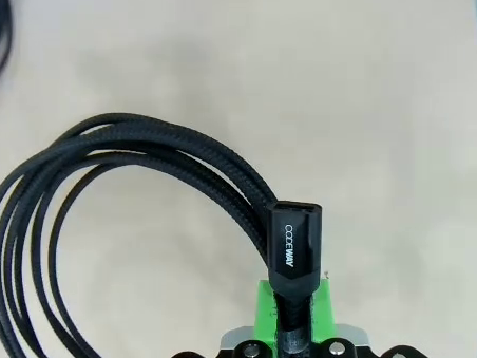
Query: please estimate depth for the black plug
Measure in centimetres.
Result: 12.6
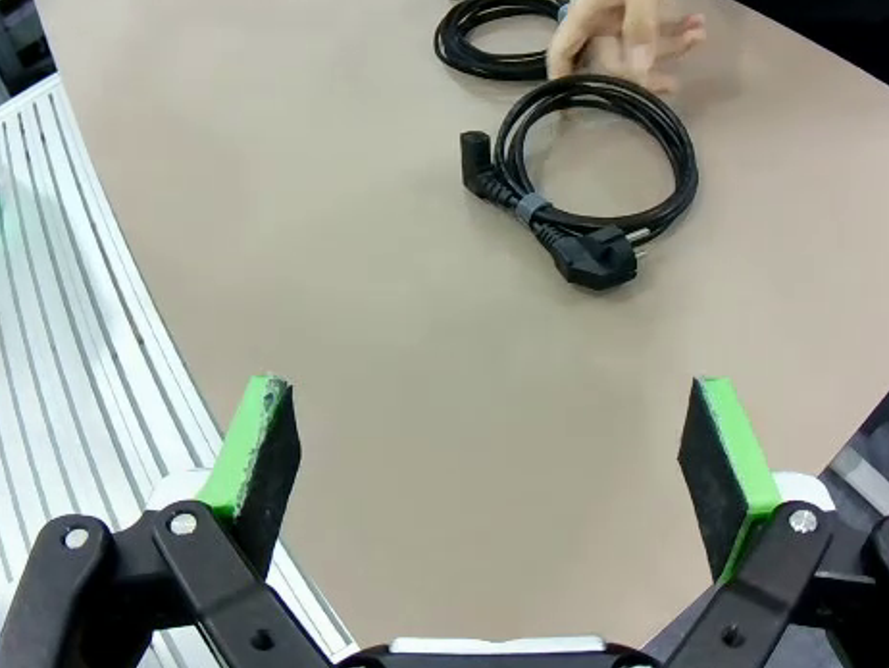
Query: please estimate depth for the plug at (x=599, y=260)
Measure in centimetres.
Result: 40.7
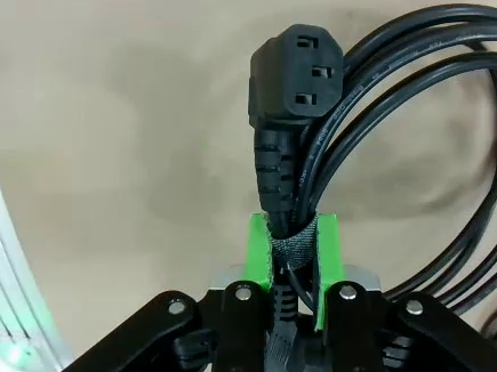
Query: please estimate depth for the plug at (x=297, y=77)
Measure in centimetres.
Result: 11.0
